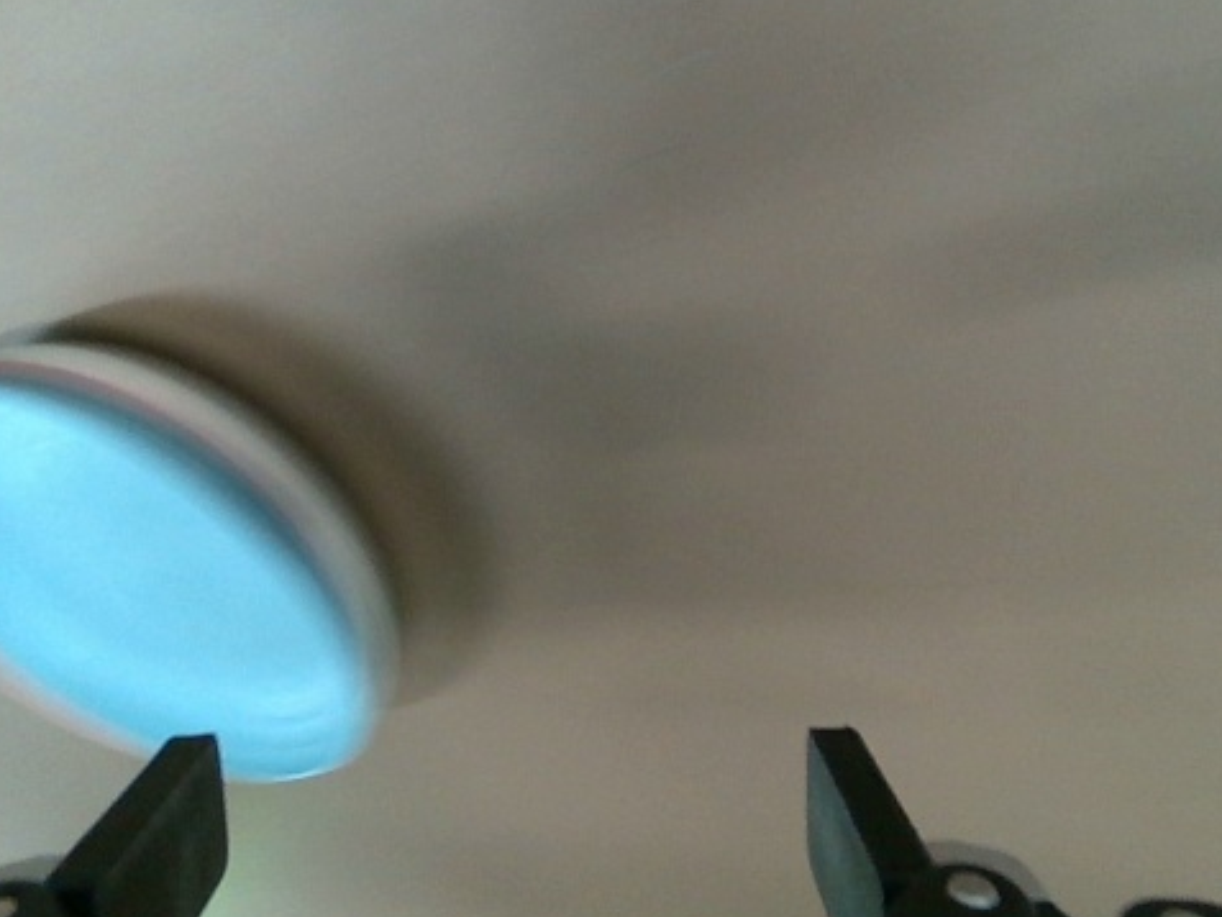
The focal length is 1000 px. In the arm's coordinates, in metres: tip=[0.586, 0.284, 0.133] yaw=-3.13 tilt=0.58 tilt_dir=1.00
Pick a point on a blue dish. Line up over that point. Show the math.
Blue dish: pixel (106, 572)
Spot straight below the gripper: (713, 327)
Gap right in the image ≈ -0.215 m
Gap up in the image ≈ -0.125 m
Image right, in the arm's axes = (cos(yaw), sin(yaw)) = (cos(-3.13), sin(-3.13)) = (-1.000, -0.012)
Image up, in the arm's axes = (-sin(yaw), cos(yaw)) = (0.012, -1.000)
Move = gap right · image right + gap up · image up = -0.215 · (-1.000, -0.012) + (-0.125) · (0.012, -1.000) = (0.213, 0.128) m
Target = tip + move = (0.586, 0.284) + (0.213, 0.128) = (0.799, 0.412) m
Distance to move = √(0.213² + 0.128²) = 0.249 m
Lined up already (within 0.02 m)? 0.249 ≥ 0.02, so no
